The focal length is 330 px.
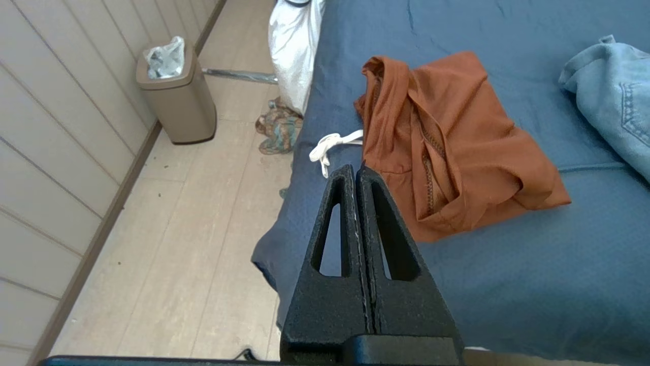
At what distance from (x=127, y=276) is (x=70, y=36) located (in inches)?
27.26

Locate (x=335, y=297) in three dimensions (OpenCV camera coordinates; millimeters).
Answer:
(3, 26, 79)

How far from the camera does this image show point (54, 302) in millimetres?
959

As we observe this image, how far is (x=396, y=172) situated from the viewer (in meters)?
0.409

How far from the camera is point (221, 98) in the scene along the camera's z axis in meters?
1.391

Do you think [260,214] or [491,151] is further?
[260,214]

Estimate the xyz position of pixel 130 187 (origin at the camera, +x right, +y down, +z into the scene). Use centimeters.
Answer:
(-68.3, -0.1, 116.5)

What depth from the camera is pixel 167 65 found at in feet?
3.557

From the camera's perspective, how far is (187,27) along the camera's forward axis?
1.408 m

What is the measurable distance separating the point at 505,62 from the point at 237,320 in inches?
35.70

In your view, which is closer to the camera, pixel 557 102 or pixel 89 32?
pixel 557 102

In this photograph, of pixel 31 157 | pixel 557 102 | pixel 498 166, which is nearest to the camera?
pixel 498 166

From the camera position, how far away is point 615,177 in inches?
18.79

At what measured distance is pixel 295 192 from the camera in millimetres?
515

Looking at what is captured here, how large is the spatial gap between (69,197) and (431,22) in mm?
1053

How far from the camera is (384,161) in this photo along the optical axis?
420mm

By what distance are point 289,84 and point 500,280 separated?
2.865ft

